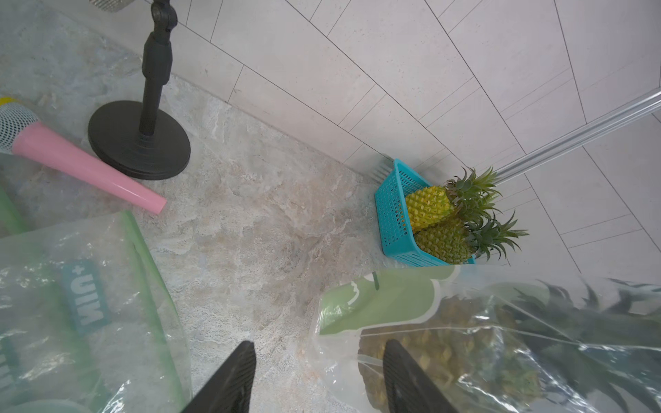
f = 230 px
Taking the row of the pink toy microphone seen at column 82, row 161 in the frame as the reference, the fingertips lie below it.
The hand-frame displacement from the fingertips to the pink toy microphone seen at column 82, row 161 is 10.1 inches to the left, 1.0 inches up and 7.3 inches forward.
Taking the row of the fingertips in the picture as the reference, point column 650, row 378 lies below it.
